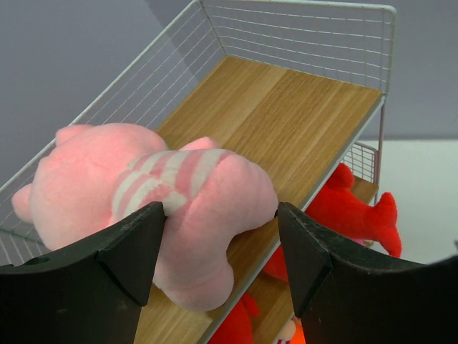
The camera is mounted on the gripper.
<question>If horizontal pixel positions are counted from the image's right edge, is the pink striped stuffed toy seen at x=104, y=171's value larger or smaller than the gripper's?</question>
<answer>larger</answer>
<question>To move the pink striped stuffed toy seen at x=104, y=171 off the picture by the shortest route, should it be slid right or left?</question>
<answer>left</answer>
